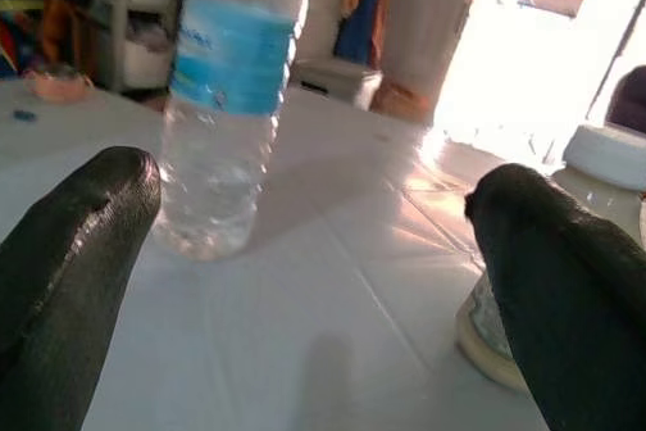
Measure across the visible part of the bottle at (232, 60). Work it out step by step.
Actual span ≈ 5.7 cm
Edge pixels: (179, 52), (288, 69)
Span in pixels = sqrt((288 - 179)^2 + (69 - 52)^2) = 110 px
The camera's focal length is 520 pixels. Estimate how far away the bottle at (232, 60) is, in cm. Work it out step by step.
Distance = focal length * actual span / span in pixels = 520 * 5.7 / 110 = 26.9 cm
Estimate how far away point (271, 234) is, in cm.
35.6
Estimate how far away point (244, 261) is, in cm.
31.5
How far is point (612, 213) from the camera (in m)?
0.23
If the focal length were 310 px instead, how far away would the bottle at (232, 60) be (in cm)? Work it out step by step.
Distance = focal length * actual span / span in pixels = 310 * 5.7 / 110 = 16.1 cm
